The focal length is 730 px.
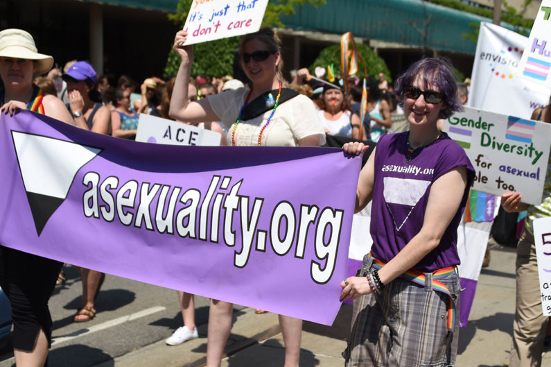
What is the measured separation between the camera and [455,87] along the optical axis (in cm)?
305

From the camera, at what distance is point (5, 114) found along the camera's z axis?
433 cm

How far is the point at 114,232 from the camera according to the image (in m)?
4.05

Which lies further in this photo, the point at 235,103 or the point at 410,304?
the point at 235,103

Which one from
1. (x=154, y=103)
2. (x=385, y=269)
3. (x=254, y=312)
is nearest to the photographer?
(x=385, y=269)

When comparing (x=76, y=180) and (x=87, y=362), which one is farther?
(x=87, y=362)

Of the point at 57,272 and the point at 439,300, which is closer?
the point at 439,300

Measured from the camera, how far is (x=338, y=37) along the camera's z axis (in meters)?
31.6

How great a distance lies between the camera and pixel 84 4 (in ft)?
74.2

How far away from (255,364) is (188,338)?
693 millimetres

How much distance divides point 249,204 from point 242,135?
0.84 m

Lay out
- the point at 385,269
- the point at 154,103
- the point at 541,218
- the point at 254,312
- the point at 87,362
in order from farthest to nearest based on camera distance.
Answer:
the point at 154,103 > the point at 254,312 > the point at 87,362 > the point at 541,218 > the point at 385,269

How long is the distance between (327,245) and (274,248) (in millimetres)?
291

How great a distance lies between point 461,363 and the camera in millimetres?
5204

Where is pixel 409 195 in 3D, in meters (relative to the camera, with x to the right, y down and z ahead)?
(0.56, 0.05, 3.04)

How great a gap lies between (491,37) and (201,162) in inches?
183

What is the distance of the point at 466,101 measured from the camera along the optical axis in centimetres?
779

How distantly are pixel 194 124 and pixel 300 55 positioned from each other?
1292 inches

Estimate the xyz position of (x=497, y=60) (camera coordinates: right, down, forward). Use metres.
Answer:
(2.27, -1.25, 7.36)

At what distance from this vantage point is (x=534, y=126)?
4.08 metres

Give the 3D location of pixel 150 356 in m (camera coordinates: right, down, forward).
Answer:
(-0.90, 1.25, 5.34)

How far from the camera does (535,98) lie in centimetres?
725

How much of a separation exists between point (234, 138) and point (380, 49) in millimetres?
38548
